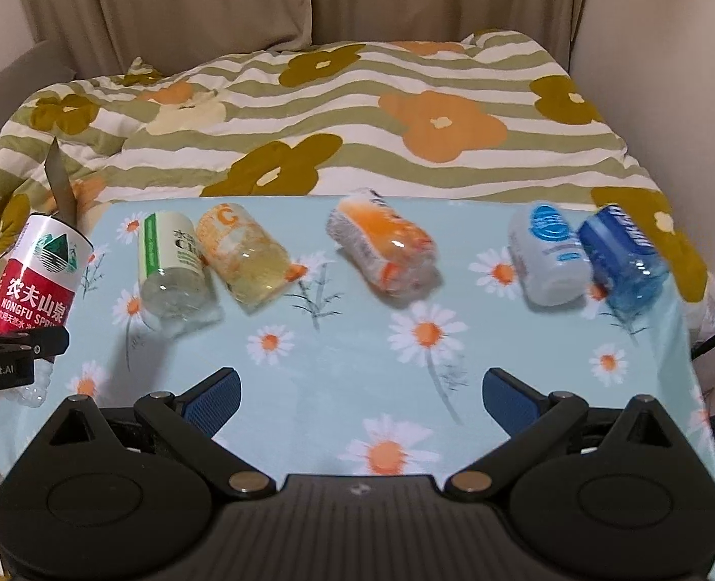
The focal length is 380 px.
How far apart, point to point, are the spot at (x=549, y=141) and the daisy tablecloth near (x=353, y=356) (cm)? About 67 cm
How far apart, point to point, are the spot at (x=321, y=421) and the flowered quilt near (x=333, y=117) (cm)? About 68 cm
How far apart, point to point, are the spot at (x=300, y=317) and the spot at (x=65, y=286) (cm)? About 19 cm
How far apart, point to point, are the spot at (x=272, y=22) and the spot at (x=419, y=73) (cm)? About 64 cm
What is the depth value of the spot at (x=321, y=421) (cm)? About 27 cm
